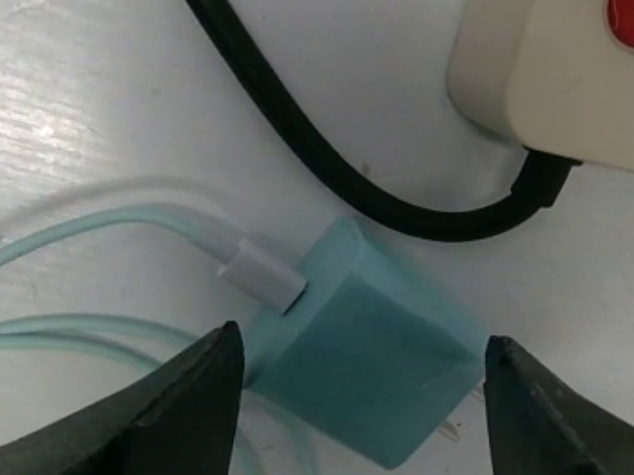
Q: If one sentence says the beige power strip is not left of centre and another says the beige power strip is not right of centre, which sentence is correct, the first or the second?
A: The first.
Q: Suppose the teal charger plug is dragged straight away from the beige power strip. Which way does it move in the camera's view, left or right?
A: Left.
